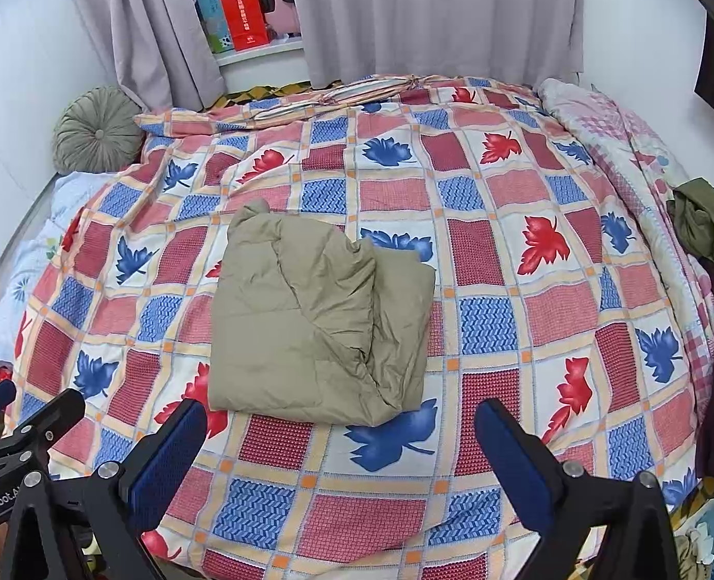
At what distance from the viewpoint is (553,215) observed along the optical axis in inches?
22.19

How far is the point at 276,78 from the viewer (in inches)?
40.49

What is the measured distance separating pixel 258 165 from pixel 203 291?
35.0 cm

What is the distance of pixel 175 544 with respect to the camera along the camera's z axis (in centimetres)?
29.2

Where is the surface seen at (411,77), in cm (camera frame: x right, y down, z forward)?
(18.6, -69.1, 85.1)

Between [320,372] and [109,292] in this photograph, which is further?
[109,292]

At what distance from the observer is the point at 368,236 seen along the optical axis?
1.982 feet

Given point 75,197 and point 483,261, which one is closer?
point 483,261

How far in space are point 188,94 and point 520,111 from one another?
3.821ft

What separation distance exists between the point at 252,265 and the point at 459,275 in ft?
1.127

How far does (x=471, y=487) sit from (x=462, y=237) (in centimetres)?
43.4

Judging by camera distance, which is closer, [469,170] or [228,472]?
[228,472]

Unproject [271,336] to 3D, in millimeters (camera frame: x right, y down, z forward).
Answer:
(-106, 57, 382)

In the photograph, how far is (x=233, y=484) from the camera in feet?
1.180

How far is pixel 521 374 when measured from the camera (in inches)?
16.70

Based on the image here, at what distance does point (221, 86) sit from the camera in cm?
101.2

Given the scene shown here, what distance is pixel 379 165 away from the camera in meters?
0.679
